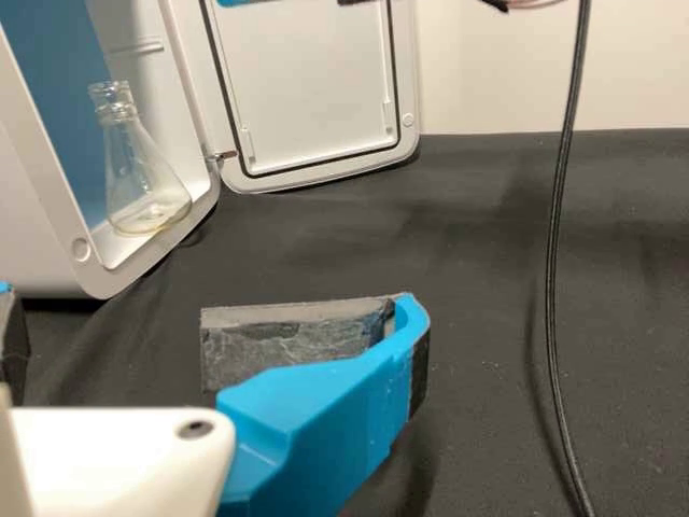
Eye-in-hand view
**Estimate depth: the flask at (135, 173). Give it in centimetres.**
Somewhere near 47.2 cm.

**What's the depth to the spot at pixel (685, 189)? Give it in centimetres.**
About 46.7 cm.

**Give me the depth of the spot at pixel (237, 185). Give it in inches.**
It's roughly 23.7 in from the lens.

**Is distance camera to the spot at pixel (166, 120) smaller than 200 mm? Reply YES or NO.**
NO

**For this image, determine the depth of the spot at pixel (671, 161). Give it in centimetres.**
The spot at pixel (671, 161) sits about 53.2 cm away.

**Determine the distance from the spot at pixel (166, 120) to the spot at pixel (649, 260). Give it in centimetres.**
I get 49.8 cm.

